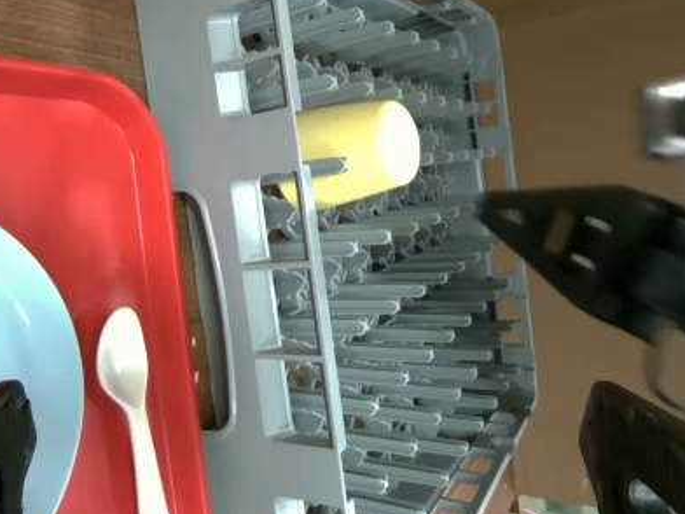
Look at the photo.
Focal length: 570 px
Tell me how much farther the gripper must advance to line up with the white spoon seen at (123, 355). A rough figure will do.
7 in
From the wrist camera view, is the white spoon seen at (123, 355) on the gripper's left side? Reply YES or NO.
YES
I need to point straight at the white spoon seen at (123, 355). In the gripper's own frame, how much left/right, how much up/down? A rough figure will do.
left 4 in / down 5 in
